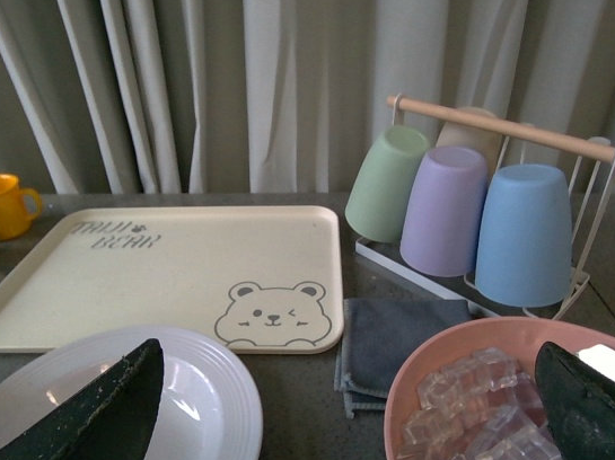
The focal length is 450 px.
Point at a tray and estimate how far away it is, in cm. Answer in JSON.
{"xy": [246, 276], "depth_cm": 51.6}
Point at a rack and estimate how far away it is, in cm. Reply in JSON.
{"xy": [587, 149], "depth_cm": 37.1}
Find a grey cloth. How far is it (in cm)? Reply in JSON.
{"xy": [384, 332], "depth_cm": 41.9}
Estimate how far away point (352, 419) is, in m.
0.354
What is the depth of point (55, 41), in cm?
60.0
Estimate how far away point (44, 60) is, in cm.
60.7
